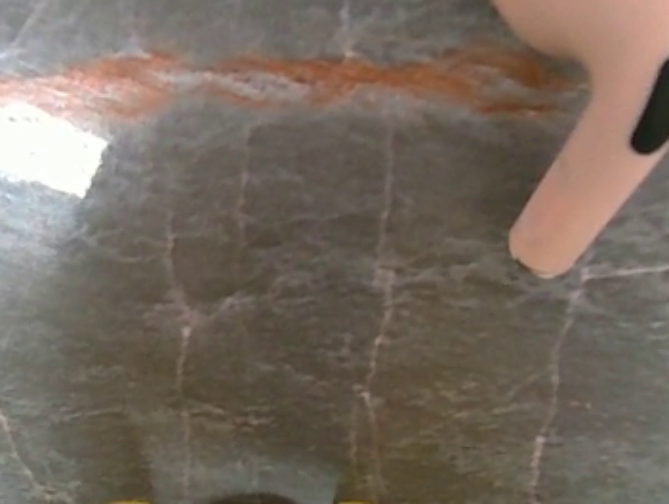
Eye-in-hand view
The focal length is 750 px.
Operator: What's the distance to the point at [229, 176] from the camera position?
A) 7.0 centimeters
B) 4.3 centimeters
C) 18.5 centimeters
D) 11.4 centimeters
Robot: A
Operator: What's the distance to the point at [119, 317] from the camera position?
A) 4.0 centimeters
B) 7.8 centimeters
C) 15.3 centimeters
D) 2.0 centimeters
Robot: B
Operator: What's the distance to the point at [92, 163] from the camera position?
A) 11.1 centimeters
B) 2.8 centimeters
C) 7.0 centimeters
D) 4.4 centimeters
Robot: C
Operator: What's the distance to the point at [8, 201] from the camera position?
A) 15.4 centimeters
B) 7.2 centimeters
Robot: B
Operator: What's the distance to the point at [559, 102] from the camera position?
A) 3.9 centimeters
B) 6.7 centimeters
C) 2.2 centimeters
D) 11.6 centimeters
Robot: B
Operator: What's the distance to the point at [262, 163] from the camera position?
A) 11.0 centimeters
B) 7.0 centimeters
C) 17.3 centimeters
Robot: B
